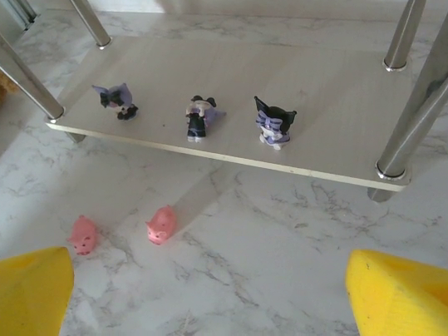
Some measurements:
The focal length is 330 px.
1. Find the gripper displacement, left-right and up-down in the camera view, that aligns it with the shelf leg @ column 411, row 17. Round it.
right 22 cm, up 4 cm
2. What distance along the pointing axis separates the jaws from the purple figurine @ column 117, row 98? Round it.
approx. 33 cm
3. sideways offset the small pink pig toy @ column 161, row 227 vs gripper
Round it.
left 6 cm
